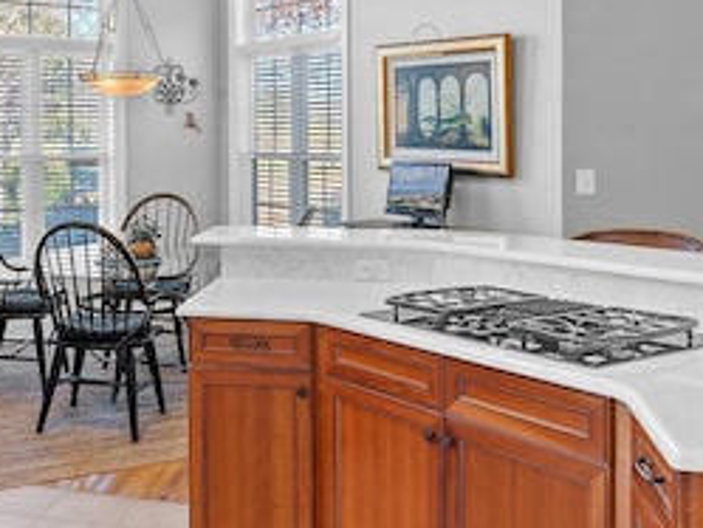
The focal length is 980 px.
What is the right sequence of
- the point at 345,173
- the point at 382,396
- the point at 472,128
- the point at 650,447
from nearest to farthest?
the point at 650,447
the point at 382,396
the point at 472,128
the point at 345,173

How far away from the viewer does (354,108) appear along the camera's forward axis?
6062 mm

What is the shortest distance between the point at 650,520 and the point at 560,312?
845 millimetres

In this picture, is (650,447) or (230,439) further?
(230,439)

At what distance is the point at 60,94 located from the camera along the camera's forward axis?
250 inches

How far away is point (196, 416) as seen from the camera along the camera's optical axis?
2991mm

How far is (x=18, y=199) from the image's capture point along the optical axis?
6.17 meters

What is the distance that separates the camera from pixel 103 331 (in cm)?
445

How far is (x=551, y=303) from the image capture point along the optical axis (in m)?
2.97

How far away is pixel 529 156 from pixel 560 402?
2.90 m

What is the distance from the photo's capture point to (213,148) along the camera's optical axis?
7083 millimetres

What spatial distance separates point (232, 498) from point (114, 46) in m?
4.32

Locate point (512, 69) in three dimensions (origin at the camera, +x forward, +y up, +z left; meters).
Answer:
(5.04, 0.98, -0.78)

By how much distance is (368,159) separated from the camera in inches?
236

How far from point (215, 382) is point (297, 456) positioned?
0.32 meters

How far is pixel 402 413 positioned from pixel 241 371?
0.53 meters

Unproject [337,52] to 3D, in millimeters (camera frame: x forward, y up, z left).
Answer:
(6212, 1351, 98)

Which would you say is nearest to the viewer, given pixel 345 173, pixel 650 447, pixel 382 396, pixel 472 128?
pixel 650 447

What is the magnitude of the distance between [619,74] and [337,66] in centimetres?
196

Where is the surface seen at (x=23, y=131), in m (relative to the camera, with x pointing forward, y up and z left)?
(6.17, 0.87, 2.16)

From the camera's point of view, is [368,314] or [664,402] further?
[368,314]

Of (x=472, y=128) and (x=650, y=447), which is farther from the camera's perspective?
(x=472, y=128)

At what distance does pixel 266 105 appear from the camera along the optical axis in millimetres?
6807
